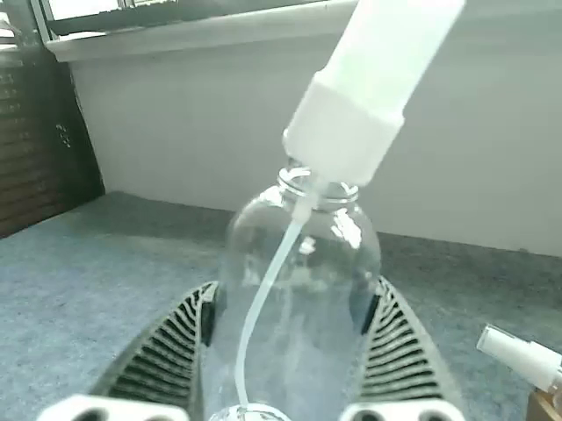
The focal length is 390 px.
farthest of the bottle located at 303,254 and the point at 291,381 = point at 291,381
